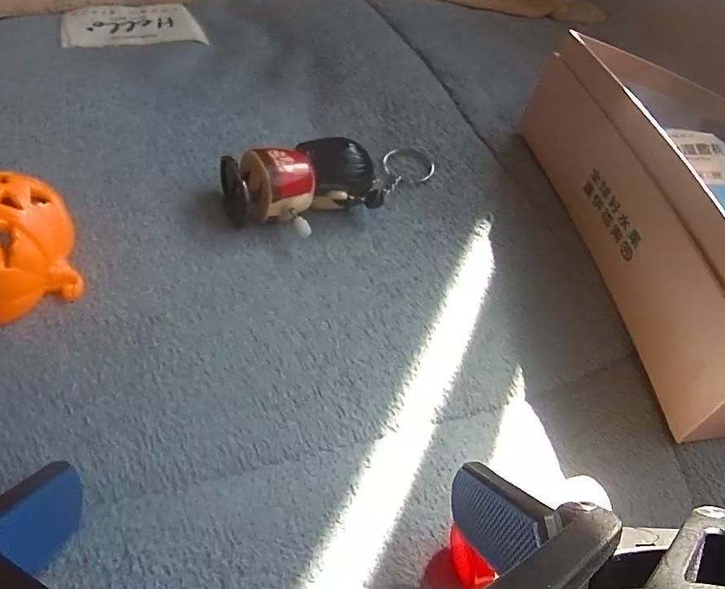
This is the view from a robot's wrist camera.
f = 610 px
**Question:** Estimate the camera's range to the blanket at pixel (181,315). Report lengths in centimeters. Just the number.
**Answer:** 19

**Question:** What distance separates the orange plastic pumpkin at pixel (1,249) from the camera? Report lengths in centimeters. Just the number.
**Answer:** 16

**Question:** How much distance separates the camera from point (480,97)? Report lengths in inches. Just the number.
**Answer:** 14

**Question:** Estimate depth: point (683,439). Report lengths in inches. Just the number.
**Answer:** 8

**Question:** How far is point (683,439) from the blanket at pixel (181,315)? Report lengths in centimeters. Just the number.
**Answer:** 19

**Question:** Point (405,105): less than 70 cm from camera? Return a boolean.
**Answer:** True

